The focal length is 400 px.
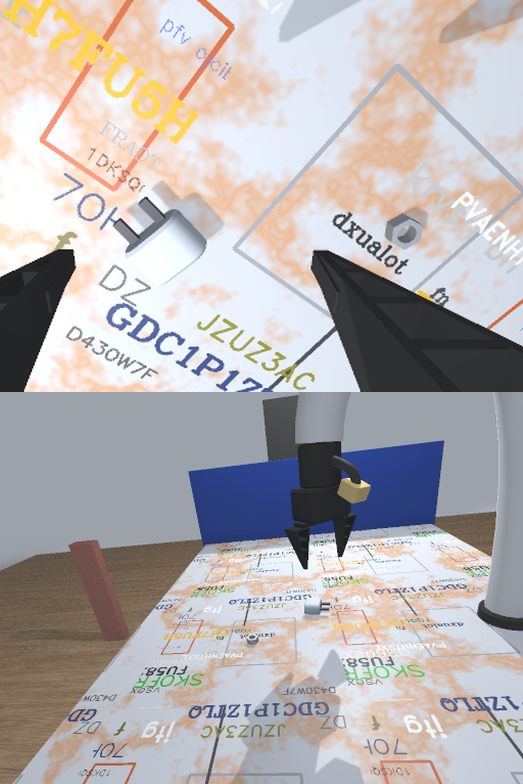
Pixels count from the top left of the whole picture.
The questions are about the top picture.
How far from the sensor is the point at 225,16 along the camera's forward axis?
0.223 m

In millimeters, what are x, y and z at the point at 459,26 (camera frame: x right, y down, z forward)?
(108, -94, 248)

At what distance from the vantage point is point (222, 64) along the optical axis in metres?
0.231

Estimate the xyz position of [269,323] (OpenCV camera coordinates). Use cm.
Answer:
(0.5, 9.5, 29.7)

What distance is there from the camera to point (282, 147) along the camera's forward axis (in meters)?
0.253

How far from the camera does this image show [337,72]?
0.244m

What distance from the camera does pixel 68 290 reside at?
0.261 m

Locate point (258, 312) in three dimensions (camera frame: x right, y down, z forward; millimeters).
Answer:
(-3, 86, 292)

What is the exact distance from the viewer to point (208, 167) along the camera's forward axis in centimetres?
24.9

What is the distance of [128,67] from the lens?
0.729 ft

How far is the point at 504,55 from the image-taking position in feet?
0.845

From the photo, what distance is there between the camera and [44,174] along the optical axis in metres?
0.233
